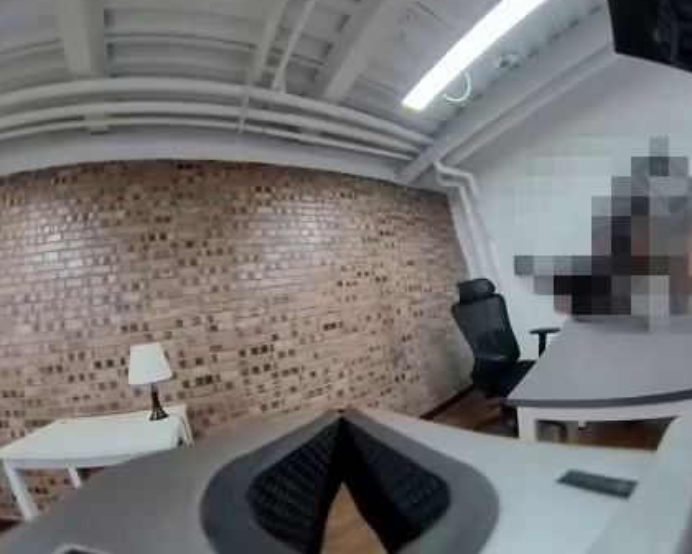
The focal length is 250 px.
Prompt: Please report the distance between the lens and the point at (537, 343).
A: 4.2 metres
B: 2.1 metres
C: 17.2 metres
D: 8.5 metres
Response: B

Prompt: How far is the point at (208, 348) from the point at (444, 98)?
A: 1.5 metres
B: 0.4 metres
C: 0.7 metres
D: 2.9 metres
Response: D

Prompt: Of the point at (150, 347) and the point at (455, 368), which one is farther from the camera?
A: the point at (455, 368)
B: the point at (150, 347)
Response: A

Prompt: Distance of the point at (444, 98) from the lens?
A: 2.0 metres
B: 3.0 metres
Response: A

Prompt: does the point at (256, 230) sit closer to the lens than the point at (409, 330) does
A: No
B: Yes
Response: B

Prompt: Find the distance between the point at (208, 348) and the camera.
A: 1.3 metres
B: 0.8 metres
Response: A

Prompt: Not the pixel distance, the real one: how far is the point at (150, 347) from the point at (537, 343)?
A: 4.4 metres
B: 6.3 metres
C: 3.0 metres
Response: C

